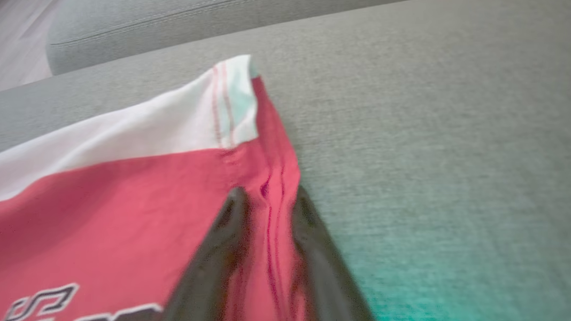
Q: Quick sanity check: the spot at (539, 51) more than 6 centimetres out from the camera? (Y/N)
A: Y
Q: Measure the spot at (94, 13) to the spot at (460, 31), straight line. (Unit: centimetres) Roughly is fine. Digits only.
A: 43
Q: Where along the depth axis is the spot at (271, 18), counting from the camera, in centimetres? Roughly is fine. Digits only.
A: 33
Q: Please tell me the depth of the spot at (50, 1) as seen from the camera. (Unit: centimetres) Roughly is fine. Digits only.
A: 155
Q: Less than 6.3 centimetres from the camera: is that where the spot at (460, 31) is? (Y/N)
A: N
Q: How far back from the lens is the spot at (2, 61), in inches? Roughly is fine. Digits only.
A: 48
